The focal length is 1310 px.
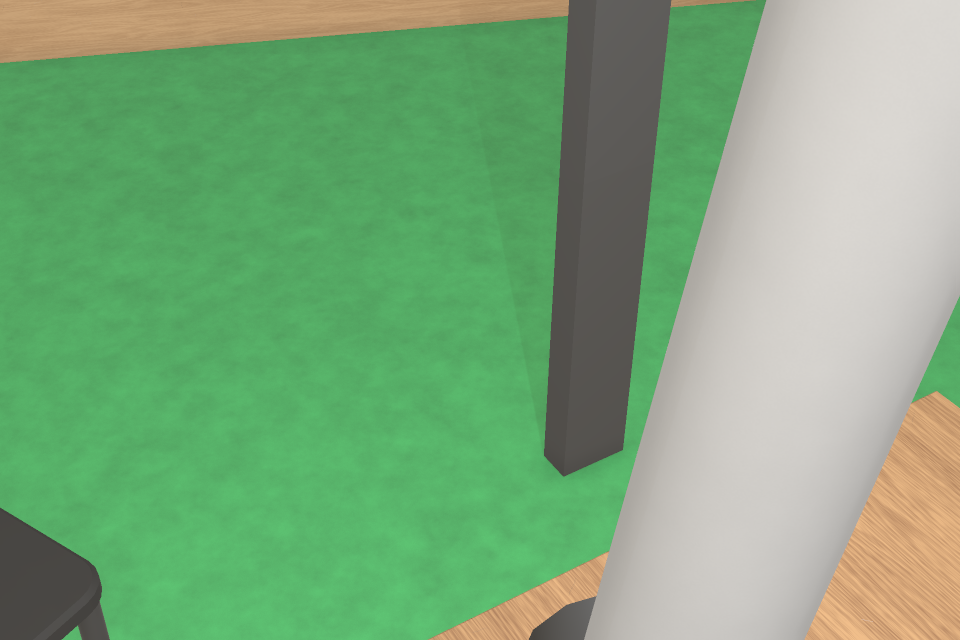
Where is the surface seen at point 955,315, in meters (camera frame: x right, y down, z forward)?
(0.905, -0.009, 2.486)

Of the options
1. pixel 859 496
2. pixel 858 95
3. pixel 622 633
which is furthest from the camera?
pixel 622 633

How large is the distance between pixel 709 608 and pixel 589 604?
0.146 m

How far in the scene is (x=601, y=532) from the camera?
2.047 metres

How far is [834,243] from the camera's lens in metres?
0.358

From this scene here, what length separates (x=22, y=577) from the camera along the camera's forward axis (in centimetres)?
137.7

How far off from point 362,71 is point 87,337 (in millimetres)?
1129

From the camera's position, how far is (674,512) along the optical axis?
0.441 meters

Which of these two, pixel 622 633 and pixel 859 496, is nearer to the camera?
pixel 859 496

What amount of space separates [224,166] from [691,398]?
8.421ft

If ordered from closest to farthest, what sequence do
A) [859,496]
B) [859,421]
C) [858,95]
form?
[858,95] → [859,421] → [859,496]

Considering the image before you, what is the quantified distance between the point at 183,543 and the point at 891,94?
1828 mm

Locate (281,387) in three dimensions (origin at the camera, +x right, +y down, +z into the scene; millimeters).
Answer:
(-351, 119, 2307)

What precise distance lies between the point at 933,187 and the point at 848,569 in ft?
2.087

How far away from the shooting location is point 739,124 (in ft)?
1.225

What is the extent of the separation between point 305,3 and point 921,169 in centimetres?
311.8

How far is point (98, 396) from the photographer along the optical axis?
2284mm

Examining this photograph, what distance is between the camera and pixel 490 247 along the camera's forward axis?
264.7 cm

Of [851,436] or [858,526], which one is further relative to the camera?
[858,526]

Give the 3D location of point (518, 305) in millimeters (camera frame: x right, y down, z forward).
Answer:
(74, -28, 2498)

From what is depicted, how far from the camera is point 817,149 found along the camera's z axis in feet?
1.135

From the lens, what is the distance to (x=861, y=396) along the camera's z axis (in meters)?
0.390
